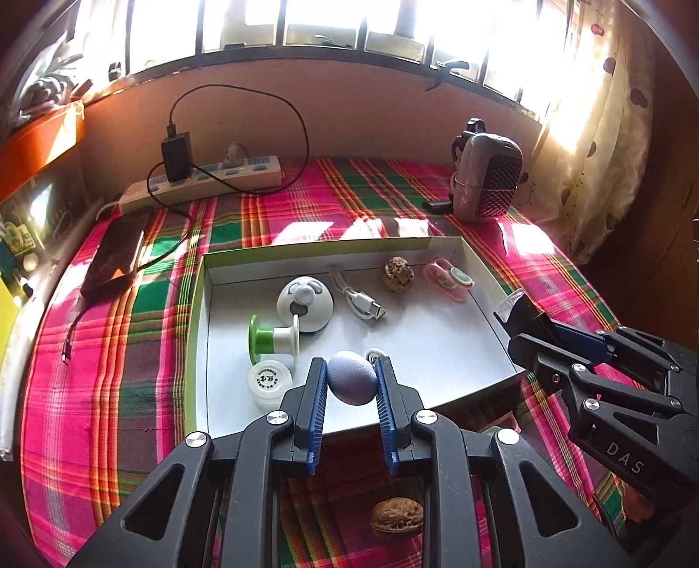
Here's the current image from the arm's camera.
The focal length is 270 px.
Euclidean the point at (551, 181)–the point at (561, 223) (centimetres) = 13
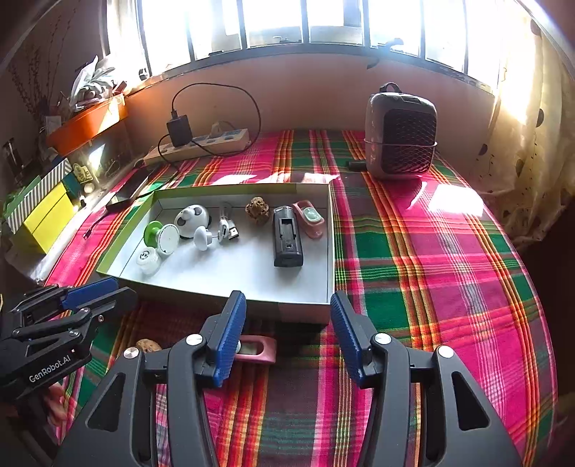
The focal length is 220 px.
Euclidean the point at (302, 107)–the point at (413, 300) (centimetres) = 47
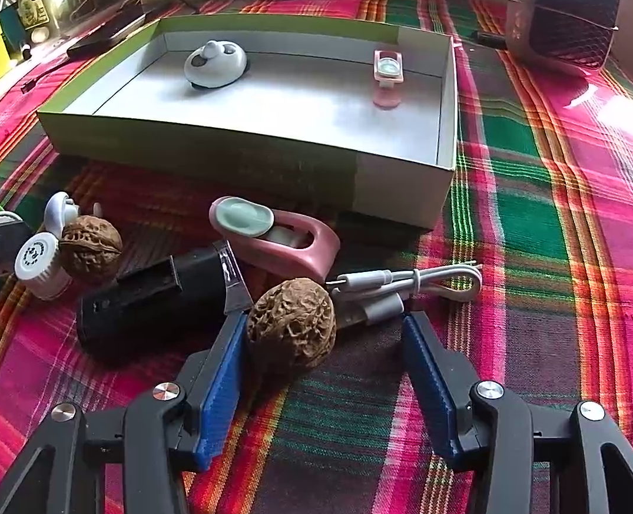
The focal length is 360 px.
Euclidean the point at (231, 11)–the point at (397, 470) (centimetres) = 42
